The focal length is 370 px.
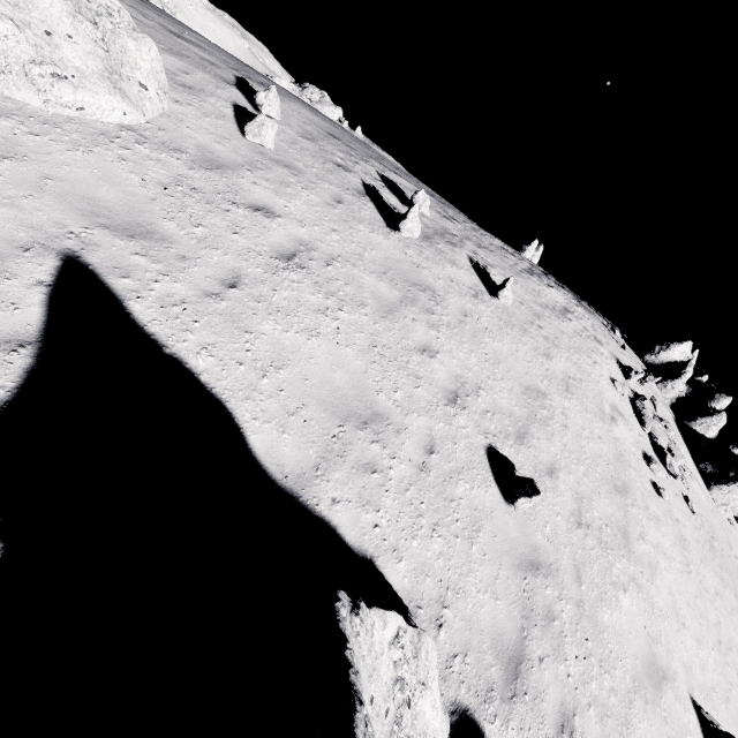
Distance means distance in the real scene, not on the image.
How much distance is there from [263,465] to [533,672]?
5.00 metres

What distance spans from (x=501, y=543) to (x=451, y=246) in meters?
8.58

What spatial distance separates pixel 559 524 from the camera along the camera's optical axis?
7605 mm

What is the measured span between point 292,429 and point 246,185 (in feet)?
16.1

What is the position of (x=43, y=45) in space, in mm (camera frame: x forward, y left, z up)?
(5078, 4483, 4451)

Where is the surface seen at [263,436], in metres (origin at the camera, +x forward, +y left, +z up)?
(4.61, 1.32, -0.84)

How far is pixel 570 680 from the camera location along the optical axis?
5.75 metres

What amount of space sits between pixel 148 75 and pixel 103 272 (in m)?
4.59

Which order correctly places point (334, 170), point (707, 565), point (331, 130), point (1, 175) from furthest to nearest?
point (707, 565) → point (331, 130) → point (334, 170) → point (1, 175)

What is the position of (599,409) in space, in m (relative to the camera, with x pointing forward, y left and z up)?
(12.27, -7.65, -1.36)

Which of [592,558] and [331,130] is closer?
[592,558]

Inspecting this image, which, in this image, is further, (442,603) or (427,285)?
(427,285)

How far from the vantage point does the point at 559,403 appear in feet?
34.0

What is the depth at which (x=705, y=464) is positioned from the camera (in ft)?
63.5

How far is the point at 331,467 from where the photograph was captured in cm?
498

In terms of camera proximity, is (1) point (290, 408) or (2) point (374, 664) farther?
(1) point (290, 408)

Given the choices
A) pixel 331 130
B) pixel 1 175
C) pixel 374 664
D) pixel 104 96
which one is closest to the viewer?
pixel 374 664

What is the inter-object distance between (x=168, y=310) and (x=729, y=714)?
1447cm

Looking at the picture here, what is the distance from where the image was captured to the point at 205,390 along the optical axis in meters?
4.45

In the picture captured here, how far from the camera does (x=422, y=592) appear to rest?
4898 mm

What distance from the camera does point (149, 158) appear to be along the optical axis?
5.87 metres

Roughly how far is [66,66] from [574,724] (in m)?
12.0

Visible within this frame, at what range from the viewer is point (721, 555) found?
1450cm
